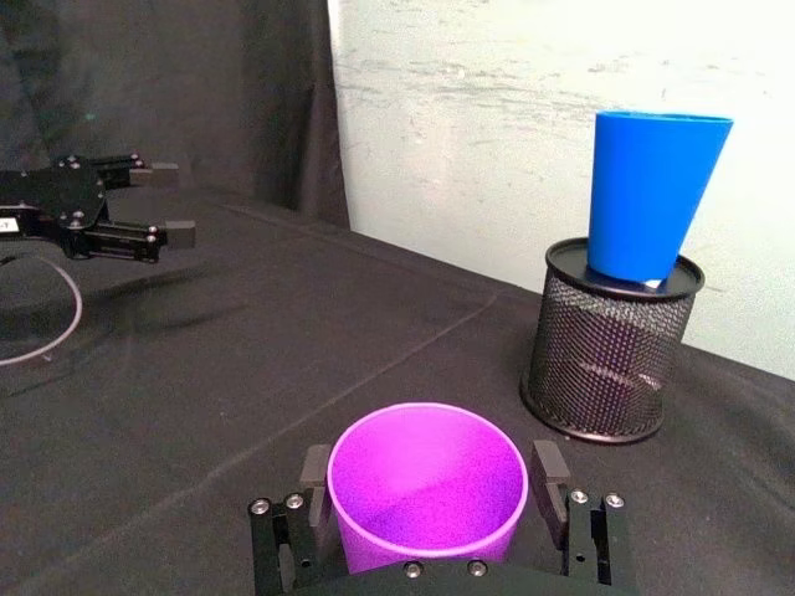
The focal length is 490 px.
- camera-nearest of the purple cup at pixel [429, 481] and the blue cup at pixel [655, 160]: The purple cup.
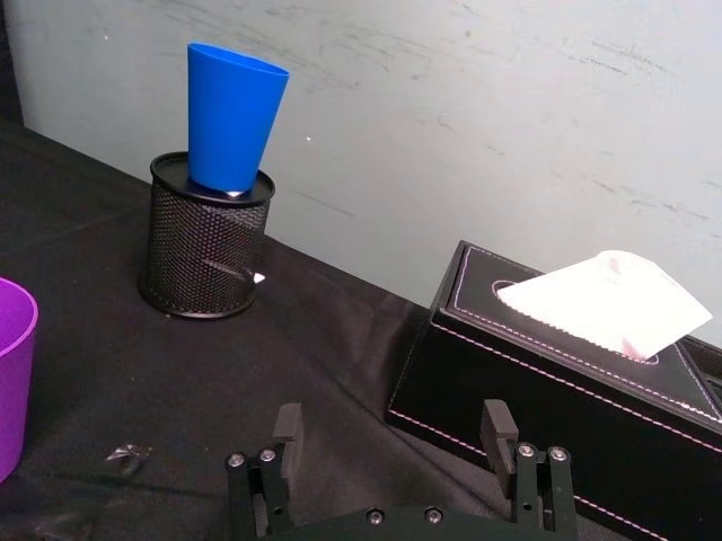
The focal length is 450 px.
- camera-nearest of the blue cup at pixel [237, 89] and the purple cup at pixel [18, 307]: The purple cup.
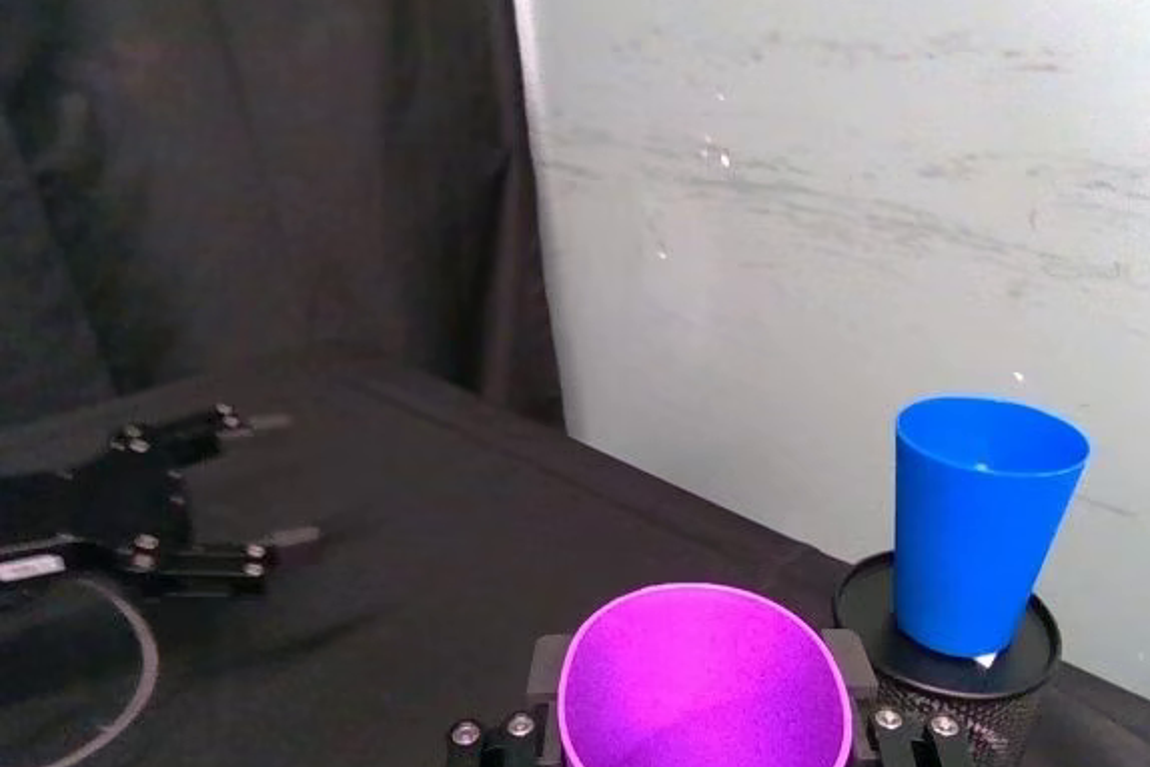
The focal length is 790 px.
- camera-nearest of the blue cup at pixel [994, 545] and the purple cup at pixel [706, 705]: The purple cup.
